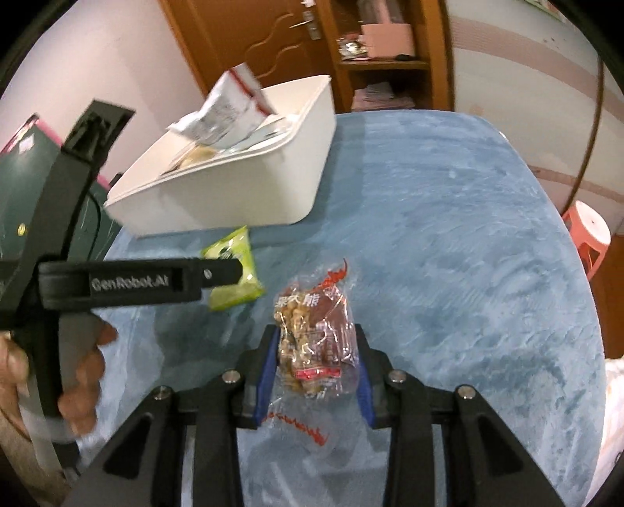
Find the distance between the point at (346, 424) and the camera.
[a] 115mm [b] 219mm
[a] 115mm
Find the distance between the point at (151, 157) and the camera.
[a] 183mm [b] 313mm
[b] 313mm
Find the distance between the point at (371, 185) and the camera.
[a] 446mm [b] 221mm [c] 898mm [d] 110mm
[b] 221mm
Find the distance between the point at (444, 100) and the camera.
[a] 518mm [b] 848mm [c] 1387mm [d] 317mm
[a] 518mm
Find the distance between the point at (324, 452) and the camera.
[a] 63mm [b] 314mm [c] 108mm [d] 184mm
[c] 108mm
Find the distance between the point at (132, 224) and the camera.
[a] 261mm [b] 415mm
[a] 261mm
